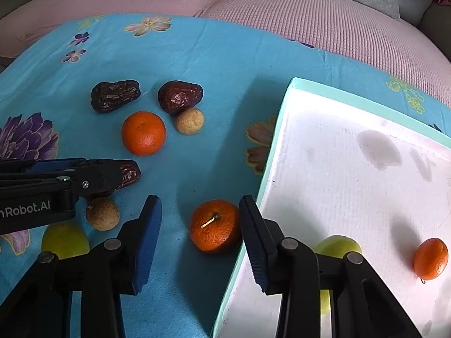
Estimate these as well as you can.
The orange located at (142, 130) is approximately 4 centimetres in width.
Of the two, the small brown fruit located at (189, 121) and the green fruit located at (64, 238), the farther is the small brown fruit.
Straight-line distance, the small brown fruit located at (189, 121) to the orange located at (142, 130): 4 centimetres.
